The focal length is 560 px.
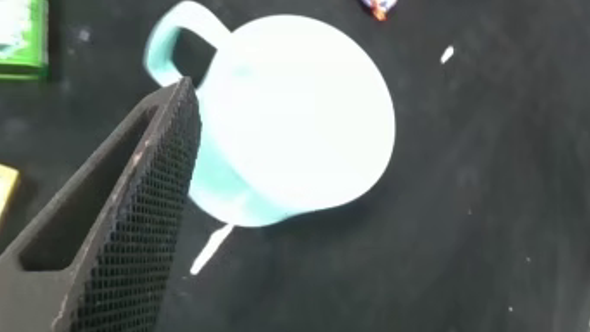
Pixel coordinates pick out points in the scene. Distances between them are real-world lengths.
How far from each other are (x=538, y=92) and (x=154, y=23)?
0.278 meters

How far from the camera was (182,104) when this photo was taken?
0.370 feet

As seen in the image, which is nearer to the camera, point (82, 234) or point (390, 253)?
point (82, 234)

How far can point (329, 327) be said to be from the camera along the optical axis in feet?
0.967

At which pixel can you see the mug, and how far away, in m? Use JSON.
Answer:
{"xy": [293, 137], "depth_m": 0.214}

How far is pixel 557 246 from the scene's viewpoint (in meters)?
0.374

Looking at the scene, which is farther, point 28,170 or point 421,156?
point 421,156

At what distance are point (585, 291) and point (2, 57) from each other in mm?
374

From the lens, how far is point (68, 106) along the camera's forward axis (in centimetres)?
27.3

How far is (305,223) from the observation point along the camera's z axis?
30.3 centimetres

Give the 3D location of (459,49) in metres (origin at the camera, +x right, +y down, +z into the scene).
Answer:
(0.117, -0.082, 0.380)

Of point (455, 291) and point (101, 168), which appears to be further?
point (455, 291)

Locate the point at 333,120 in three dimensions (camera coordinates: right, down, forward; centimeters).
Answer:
(1.6, -1.9, 22.4)

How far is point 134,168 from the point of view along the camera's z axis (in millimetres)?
95

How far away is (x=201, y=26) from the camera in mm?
215

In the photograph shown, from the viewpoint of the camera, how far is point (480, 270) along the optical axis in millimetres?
343

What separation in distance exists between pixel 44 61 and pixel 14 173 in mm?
55

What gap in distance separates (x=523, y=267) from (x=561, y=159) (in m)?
0.092
